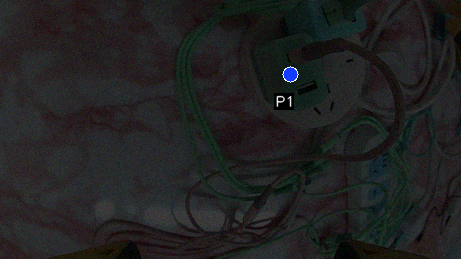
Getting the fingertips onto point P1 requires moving 3.6 centimeters right, 5.0 centimeters up and 6.6 centimeters forward.
